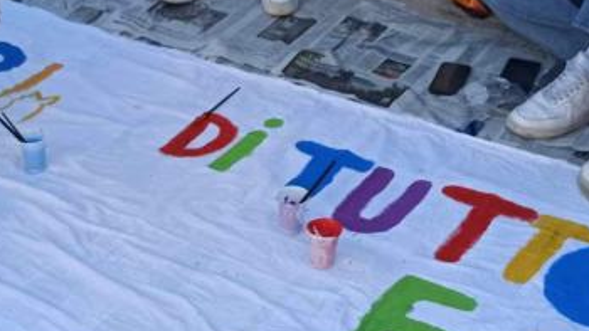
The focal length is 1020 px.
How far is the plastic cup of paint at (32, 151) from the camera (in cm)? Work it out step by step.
Endpoints: (33, 133), (36, 173)
Actual size ≈ 9.8 cm
Size in the image = √((36 − 33)² + (173 − 133)²) = 40 px
Distance from the camera = focal length × actual size / size in the image = 1020 × 9.8 / 40 = 249.9 cm
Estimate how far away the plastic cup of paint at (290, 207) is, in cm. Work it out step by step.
Endpoints: (296, 185), (290, 233)
Actual size ≈ 10.8 cm
Size in the image = √((296 − 290)² + (233 − 185)²) = 48 px
Distance from the camera = focal length × actual size / size in the image = 1020 × 10.8 / 48 = 229.5 cm
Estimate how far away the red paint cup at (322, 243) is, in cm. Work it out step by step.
Endpoints: (324, 217), (324, 269)
Actual size ≈ 11.2 cm
Size in the image = 269 − 217 = 52 px
Distance from the camera = focal length × actual size / size in the image = 1020 × 11.2 / 52 = 219.7 cm
